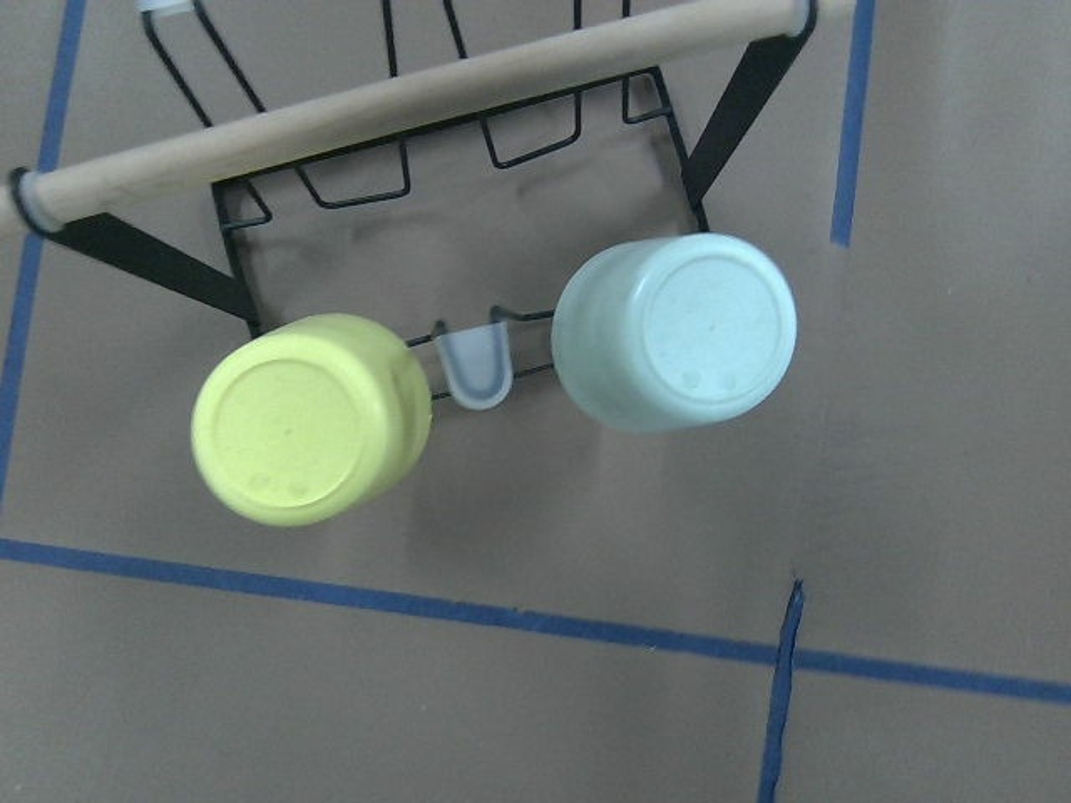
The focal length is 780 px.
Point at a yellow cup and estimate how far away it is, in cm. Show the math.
Pixel: (313, 417)
Endpoints: (268, 335), (353, 504)
Size in pixels = sqrt((353 - 268)^2 + (504 - 335)^2) = 189 px
Real size: about 5.6 cm
Depth = focal length * real size / size in pixels = 780 * 5.6 / 189 = 23.1 cm
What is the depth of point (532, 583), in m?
0.390
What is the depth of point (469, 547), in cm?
39.0
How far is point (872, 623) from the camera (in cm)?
39.0
